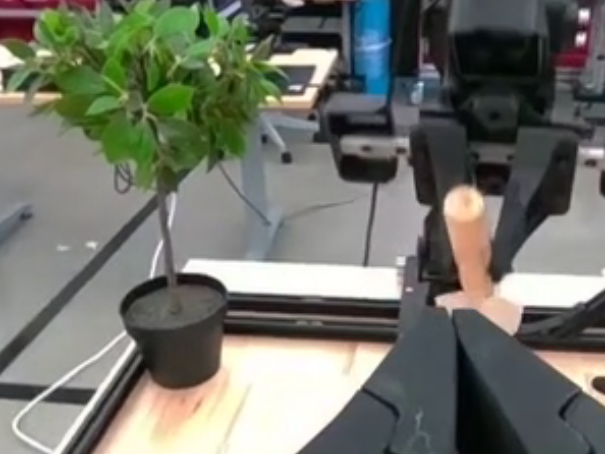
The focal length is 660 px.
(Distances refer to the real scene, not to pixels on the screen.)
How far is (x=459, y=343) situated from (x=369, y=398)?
0.021 meters

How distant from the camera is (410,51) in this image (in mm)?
4688

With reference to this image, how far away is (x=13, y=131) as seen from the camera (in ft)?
14.050

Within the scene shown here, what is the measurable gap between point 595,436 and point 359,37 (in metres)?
4.627

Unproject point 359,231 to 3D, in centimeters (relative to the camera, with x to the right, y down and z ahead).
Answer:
(26.4, 1.9, 295.5)

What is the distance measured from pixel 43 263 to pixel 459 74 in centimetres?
274.7

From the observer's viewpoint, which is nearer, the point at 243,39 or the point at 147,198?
the point at 243,39

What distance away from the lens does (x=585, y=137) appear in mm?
323

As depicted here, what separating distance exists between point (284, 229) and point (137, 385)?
87.25 inches

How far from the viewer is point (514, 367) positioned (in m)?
0.078

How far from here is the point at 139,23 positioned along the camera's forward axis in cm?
63.5

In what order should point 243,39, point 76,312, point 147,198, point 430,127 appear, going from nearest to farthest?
point 430,127, point 243,39, point 76,312, point 147,198

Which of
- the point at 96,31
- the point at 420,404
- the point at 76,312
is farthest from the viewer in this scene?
the point at 76,312

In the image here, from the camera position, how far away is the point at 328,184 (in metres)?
3.433

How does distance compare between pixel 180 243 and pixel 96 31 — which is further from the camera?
pixel 180 243

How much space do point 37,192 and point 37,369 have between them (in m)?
1.481

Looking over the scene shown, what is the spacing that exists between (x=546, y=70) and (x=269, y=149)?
11.431 ft

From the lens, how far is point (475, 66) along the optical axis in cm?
32.7

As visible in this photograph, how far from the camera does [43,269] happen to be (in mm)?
2803

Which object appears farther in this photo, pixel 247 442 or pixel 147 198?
pixel 147 198

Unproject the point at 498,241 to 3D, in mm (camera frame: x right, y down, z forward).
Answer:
(91, 7, 299)

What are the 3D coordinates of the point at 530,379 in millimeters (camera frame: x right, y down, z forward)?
(27, 18, 74)

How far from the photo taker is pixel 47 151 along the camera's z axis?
398.5 cm
